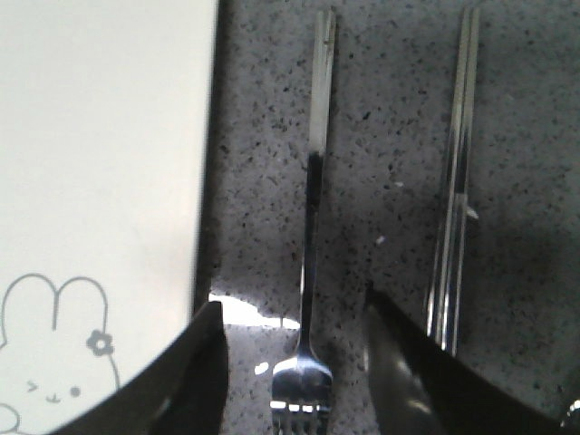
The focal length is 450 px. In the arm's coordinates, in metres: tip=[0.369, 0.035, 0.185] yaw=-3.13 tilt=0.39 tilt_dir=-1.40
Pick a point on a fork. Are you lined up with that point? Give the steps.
Fork: at (303, 378)
Spot straight below the gripper: (308, 288)
Error right in the picture ≈ -0.003 m
Error up in the picture ≈ -0.035 m
Picture right, in the arm's axes = (cos(yaw), sin(yaw)) = (cos(-3.13), sin(-3.13)) = (-1.000, -0.012)
Picture up, in the arm's axes = (-sin(yaw), cos(yaw)) = (0.012, -1.000)
Move = error right × picture right + error up × picture up = -0.003 × (-1.000, -0.012) + (-0.035) × (0.012, -1.000) = (0.003, 0.035) m
New position = tip + move = (0.369, 0.035) + (0.003, 0.035) = (0.372, 0.070) m
Length of the move = √(0.003² + 0.035²) = 0.035 m
Lined up (within 0.02 m)? 0.035 ≥ 0.02, so no
